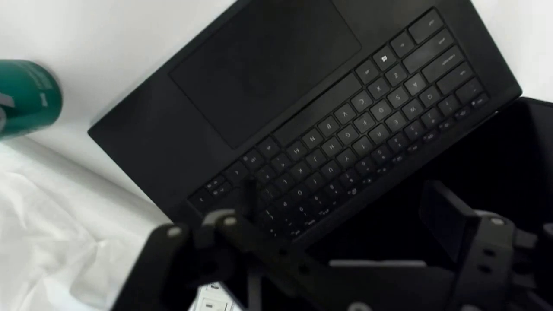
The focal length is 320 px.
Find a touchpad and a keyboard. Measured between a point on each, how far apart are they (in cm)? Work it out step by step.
Touchpad: pixel (287, 40), depth ≈ 27.6 cm
Keyboard: pixel (411, 91), depth ≈ 29.2 cm
Offset in the image plane ≈ 12.2 cm
Depth offset = 29.2 − 27.6 = 1.6 cm
Total distance = √(offset in the image plane² + depth offset²) = √(12.2² + 1.6²) = 12.3 cm
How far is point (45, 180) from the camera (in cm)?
29.3
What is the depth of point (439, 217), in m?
0.144
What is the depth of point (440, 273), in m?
0.093
